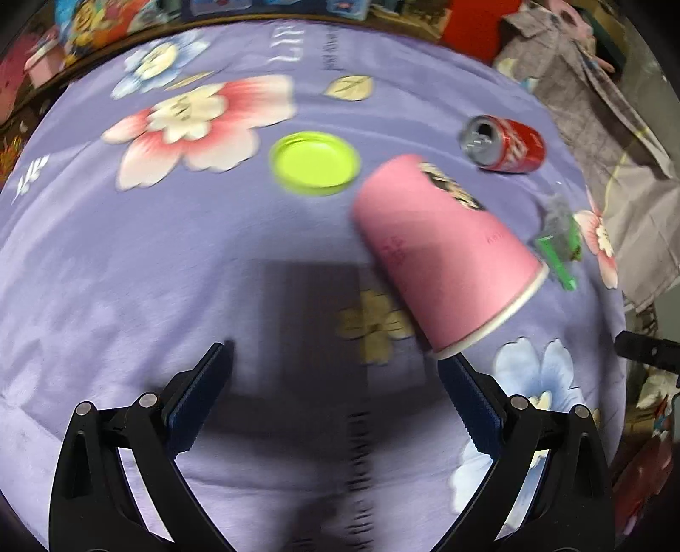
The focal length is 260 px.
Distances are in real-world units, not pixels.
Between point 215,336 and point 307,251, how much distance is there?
66mm

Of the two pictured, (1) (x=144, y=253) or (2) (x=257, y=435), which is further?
(1) (x=144, y=253)

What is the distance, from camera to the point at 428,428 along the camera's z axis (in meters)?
0.117

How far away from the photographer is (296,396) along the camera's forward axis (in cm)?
11.2

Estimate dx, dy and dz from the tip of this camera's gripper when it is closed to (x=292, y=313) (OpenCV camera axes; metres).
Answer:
(-0.019, -0.016, -0.003)

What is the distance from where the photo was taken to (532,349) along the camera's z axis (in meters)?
0.150

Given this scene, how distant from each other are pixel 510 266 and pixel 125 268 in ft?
0.635

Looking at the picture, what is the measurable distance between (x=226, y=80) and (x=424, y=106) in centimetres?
20.9

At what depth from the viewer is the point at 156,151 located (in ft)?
0.497

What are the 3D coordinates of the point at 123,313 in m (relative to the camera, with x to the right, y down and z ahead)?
(-0.113, 0.020, 0.107)

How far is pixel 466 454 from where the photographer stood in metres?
0.113

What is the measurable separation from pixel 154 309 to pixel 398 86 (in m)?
0.279

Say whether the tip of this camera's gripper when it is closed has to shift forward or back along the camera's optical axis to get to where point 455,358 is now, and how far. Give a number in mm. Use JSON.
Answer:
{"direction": "back", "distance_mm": 35}

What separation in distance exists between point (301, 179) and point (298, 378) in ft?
0.387

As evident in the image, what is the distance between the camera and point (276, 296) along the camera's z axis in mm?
129

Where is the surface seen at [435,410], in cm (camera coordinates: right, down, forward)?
(5.7, 7.4, 12.1)

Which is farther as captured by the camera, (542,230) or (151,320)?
(542,230)

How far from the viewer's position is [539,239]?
180 millimetres

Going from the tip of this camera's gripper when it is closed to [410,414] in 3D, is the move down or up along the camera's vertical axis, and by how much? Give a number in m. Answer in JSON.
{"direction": "down", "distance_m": 0.037}

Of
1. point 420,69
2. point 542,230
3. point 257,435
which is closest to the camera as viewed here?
point 257,435

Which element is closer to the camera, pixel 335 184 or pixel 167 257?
pixel 167 257

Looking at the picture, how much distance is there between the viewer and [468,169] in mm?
206

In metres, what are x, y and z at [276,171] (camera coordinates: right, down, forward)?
(-0.036, -0.068, 0.157)

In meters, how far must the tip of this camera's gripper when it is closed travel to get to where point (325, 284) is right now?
0.031

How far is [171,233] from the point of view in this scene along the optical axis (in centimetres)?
13.0

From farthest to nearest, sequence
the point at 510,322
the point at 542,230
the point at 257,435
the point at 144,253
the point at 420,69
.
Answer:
the point at 420,69 > the point at 542,230 > the point at 510,322 > the point at 144,253 > the point at 257,435

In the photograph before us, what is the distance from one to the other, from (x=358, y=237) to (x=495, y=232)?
0.258ft
